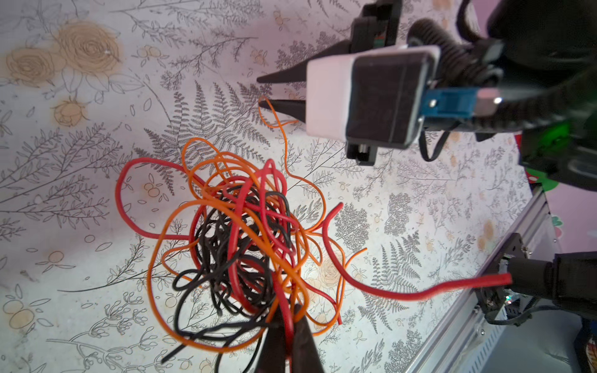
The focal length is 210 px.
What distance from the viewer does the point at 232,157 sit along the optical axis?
220 millimetres

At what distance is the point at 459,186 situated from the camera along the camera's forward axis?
39.6 cm

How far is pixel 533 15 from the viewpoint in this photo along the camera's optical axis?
0.105m

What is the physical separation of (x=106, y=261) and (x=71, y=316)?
0.137 feet

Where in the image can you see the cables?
[233, 225]

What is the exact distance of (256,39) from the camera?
0.803 ft

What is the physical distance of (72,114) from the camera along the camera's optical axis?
6.72 inches

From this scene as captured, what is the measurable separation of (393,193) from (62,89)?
382 millimetres

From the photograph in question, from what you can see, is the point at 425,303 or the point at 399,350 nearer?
the point at 399,350

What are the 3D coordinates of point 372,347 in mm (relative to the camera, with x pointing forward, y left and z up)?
(280, -112, -191)

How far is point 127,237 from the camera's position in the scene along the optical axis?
0.588 feet

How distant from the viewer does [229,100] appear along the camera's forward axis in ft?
0.739

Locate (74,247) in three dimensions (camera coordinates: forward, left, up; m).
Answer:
(0.165, 0.170, -0.038)

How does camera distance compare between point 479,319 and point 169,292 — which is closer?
point 169,292

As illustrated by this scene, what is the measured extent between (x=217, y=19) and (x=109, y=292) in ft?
0.883

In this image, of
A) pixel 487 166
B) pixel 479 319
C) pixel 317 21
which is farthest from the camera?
pixel 487 166

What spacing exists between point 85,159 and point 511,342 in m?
0.737

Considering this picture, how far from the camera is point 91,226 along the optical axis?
17.0 centimetres
